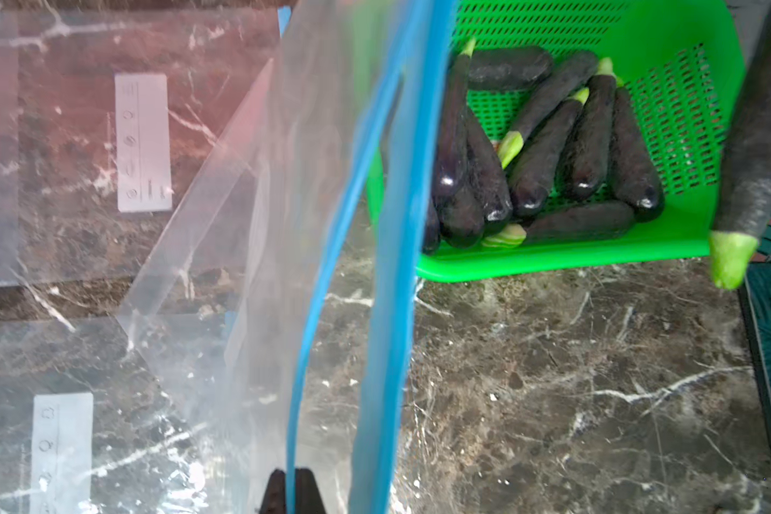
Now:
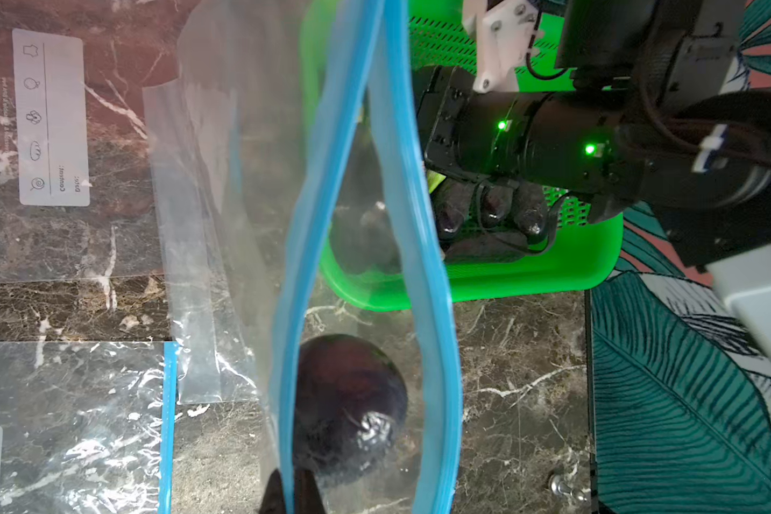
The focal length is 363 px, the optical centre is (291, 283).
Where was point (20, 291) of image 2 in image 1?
[116, 284]
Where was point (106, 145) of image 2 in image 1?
[185, 157]
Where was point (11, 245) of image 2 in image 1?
[110, 245]
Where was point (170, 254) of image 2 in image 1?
[239, 248]
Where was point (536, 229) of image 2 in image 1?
[646, 202]
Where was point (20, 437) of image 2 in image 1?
[114, 414]
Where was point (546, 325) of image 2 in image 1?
[681, 315]
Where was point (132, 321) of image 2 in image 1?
[207, 310]
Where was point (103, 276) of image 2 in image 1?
[183, 269]
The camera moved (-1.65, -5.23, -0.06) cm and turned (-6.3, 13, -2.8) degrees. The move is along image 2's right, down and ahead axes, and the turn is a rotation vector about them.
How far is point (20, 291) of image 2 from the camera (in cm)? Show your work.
Same point in image 1: (116, 284)
Lens distortion: small
Corrected for the turn = (116, 284) rotated by (6.3, -13, 2.8) degrees = (-1, 229)
Disparity in y = 229 - 291 = -62 px
Pixels from centre = 229 - 283 = -54 px
Depth = (focal length · move down - pixels from centre · move ahead) / disparity = (363 · (-5.23) - (-54) · (-0.06)) / (-62) = (-1898.49 - 3.24) / (-62) = -1901.73 / (-62) = 30.7 cm
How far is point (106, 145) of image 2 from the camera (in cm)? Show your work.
Same point in image 1: (185, 157)
Lens distortion: small, but non-square pixels can throw off triangulation
Depth by eye ≈ 33.0 cm
